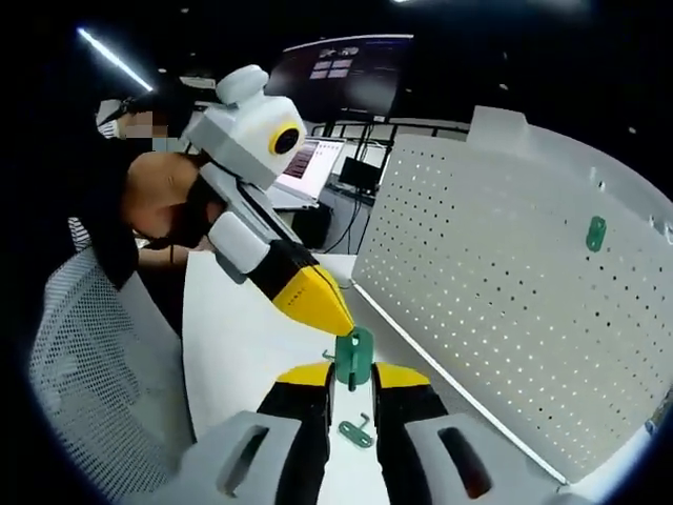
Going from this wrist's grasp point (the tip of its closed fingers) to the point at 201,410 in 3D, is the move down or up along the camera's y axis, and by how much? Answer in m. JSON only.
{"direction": "down", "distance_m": 0.112}

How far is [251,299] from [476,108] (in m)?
3.382

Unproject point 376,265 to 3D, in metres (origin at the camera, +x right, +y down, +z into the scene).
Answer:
(0.060, 0.016, 0.480)

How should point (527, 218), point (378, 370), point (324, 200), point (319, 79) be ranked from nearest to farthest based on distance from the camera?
point (378, 370) < point (527, 218) < point (319, 79) < point (324, 200)

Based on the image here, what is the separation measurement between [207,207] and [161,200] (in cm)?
4.8

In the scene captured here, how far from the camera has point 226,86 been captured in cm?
9.4

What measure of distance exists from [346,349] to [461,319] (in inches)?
10.15

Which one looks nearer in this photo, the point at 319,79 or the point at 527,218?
the point at 527,218

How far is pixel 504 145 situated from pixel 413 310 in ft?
9.336

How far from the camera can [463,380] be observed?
294 mm

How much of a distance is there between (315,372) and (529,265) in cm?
29.5

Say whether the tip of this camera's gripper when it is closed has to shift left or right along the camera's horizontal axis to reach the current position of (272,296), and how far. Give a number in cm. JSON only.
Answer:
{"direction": "left", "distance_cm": 5.2}

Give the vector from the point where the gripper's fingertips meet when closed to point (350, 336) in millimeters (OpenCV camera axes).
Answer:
(-10, -8, 3)

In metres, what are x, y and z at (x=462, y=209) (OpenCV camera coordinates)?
(0.179, -0.077, 0.317)

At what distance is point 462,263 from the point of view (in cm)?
31.8

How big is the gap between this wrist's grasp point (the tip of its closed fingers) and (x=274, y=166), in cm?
14.4

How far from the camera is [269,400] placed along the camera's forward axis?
0.062 metres

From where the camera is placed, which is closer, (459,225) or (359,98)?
(459,225)

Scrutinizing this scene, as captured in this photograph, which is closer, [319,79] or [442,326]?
[442,326]

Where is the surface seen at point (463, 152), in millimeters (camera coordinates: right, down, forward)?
(190, -178, 307)

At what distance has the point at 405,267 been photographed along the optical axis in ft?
1.361

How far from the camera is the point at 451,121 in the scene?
3.041 metres

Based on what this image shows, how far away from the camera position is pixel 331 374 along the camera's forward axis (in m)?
0.089

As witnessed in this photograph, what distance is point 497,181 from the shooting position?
0.263m

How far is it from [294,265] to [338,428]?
0.703 ft

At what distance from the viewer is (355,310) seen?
44.8 cm

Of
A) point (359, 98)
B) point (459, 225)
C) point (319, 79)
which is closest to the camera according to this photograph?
point (459, 225)
